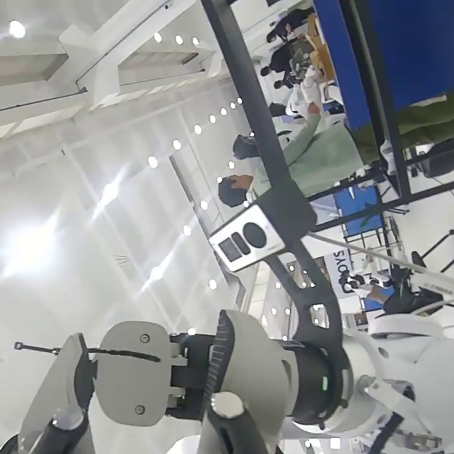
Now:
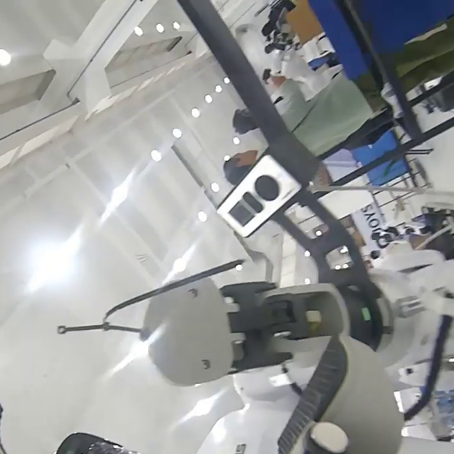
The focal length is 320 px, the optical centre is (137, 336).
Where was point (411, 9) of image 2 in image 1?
[420, 74]
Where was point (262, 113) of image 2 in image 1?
[265, 143]
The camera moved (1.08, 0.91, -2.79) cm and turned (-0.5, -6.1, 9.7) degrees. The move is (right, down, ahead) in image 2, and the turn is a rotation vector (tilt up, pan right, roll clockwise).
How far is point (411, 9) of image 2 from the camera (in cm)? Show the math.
In image 1: (420, 74)
Lens distortion: too large to triangulate
Depth ≈ 104.8 cm
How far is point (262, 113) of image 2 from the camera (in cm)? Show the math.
In image 1: (265, 143)
Lens distortion: too large to triangulate
Depth ≈ 107.2 cm
